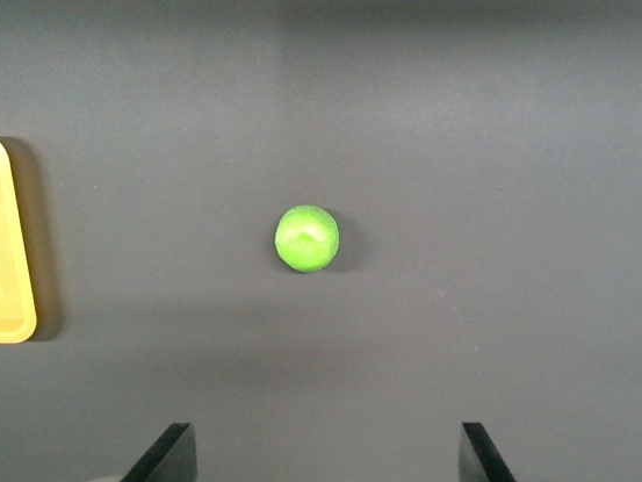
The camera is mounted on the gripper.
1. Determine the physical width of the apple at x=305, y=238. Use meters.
About 0.073 meters.
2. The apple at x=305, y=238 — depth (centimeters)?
48.9 centimeters, roughly.
